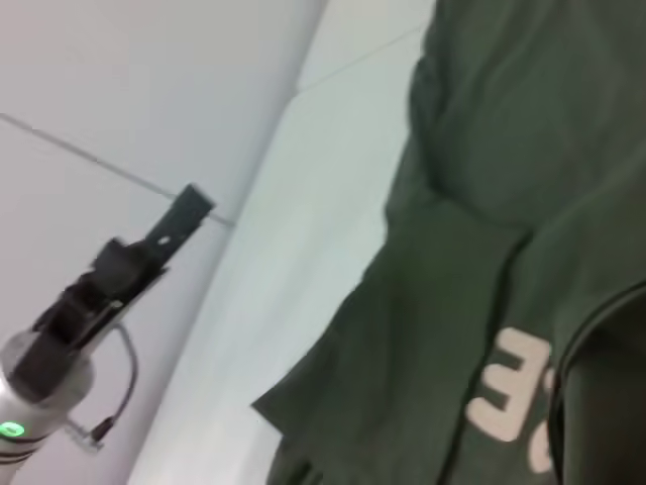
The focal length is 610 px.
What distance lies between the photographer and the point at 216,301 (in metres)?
0.752

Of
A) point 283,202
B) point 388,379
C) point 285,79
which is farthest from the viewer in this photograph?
point 285,79

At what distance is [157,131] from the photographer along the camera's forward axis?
2.592ft

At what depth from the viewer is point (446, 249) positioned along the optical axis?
371 millimetres

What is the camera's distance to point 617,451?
0.746ft

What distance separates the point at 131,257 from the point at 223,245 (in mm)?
477

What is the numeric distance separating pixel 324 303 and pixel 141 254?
0.191 metres

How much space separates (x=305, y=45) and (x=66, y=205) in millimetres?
396

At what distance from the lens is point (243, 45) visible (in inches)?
33.15

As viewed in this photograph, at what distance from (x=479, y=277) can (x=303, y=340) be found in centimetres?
21.4

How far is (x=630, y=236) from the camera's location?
27.9 cm

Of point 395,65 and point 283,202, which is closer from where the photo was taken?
point 395,65

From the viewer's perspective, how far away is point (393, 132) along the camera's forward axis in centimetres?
52.9

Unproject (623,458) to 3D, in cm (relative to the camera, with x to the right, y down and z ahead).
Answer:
(10.8, 7.8, 22.6)

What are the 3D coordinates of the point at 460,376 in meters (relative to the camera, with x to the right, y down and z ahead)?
(0.071, 0.070, 0.328)

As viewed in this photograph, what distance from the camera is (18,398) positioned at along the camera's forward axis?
0.369 metres

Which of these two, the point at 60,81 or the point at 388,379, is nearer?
the point at 388,379

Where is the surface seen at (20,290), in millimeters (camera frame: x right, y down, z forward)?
(-360, 52, 721)

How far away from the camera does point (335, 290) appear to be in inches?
19.77

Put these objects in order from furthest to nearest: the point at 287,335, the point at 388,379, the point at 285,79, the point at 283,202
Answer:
1. the point at 285,79
2. the point at 283,202
3. the point at 287,335
4. the point at 388,379

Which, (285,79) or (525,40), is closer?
(525,40)

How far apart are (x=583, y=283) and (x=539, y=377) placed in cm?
4.9

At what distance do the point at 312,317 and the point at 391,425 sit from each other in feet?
0.579
